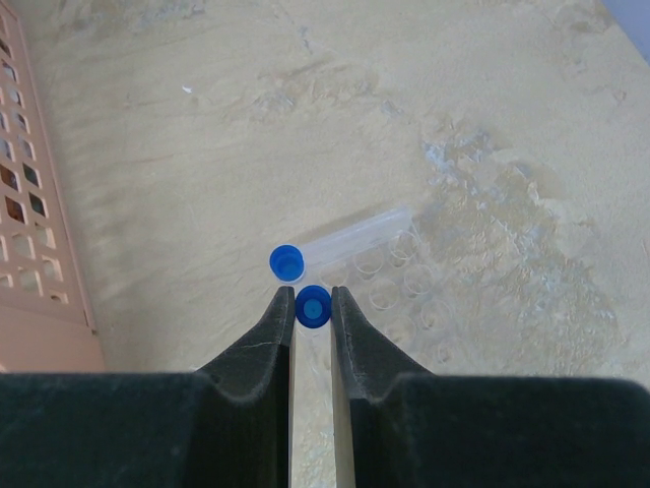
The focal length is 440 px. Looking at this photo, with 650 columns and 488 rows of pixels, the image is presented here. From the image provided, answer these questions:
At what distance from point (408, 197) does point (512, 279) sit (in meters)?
0.074

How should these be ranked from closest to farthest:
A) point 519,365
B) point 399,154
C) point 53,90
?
1. point 519,365
2. point 399,154
3. point 53,90

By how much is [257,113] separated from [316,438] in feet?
0.658

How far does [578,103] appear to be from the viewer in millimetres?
279

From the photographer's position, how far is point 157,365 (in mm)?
241

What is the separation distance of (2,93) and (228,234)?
159 millimetres

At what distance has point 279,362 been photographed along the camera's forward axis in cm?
8.6

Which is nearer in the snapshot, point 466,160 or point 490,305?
point 490,305

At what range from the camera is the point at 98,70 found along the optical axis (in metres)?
0.308

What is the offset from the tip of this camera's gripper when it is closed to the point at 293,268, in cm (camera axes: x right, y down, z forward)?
(-0.8, -0.9, 0.9)

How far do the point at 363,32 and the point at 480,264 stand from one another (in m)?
0.179

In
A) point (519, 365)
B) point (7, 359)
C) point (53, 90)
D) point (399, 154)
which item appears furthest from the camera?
point (53, 90)

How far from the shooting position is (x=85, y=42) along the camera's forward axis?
31.7cm

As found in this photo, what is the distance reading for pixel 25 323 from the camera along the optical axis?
0.189m

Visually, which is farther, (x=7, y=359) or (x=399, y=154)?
(x=399, y=154)

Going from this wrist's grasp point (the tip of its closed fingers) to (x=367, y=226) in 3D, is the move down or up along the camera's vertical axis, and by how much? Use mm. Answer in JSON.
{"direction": "up", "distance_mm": 28}

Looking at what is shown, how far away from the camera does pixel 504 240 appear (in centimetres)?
25.3

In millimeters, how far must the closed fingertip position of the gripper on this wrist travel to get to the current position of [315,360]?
99

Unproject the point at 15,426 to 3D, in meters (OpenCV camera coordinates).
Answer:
(-0.023, 0.014, 0.032)

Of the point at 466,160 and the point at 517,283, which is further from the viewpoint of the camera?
the point at 466,160

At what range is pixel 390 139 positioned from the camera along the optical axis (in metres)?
0.278

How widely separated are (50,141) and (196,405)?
32.0cm

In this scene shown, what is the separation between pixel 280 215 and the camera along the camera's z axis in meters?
0.265

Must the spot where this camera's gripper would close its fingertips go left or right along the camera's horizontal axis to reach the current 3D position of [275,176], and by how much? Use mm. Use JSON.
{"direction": "left", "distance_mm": 27}

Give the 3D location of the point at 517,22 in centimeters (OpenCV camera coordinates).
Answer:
(13.1, -15.0, 30.1)

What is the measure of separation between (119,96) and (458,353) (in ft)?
0.896

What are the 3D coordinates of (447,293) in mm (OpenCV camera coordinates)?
(68, 27, 245)
